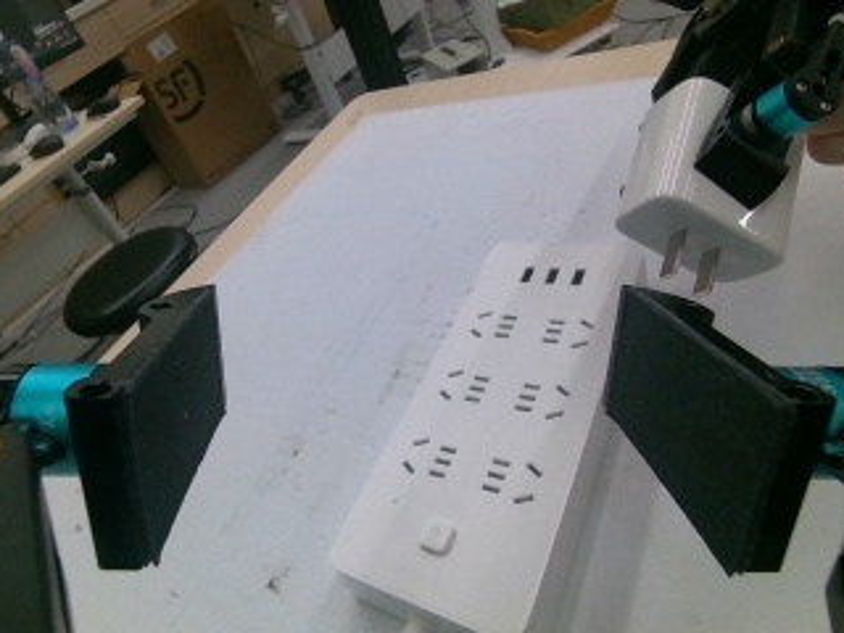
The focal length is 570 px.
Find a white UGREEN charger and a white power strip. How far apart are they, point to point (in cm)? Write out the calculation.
White UGREEN charger: at (718, 238), depth ≈ 17.7 cm
White power strip: at (460, 534), depth ≈ 22.7 cm
Difference across the image ≈ 13.2 cm
Depth difference = 22.7 − 17.7 = 5.0 cm
Distance = √(difference across the image² + depth difference²) = √(13.2² + 5.0²) = 14.1 cm
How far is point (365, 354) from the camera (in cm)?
37.1
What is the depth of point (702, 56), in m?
0.23
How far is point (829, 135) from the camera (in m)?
0.23
